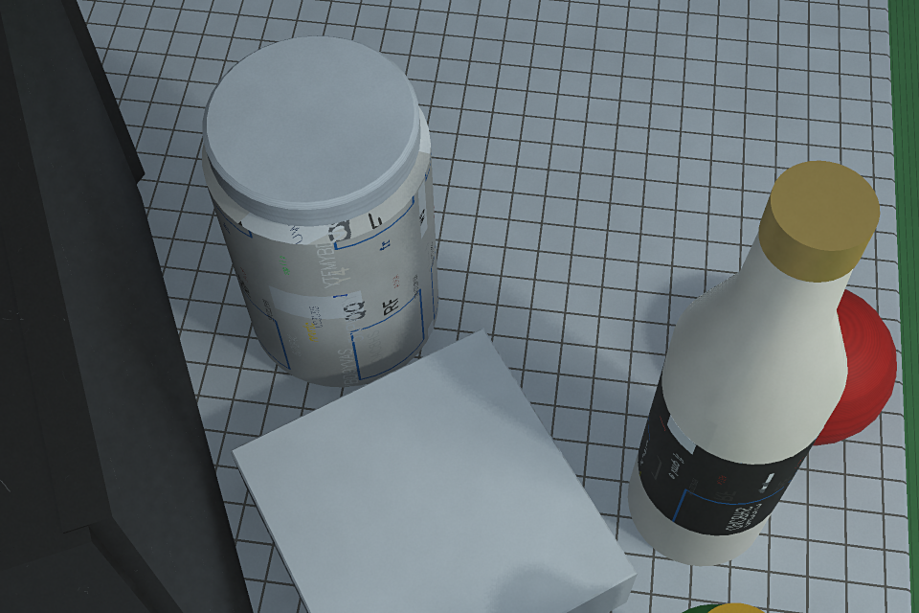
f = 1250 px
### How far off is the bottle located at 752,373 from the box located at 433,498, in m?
0.161

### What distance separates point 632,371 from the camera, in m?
0.579

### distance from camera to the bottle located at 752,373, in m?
0.397

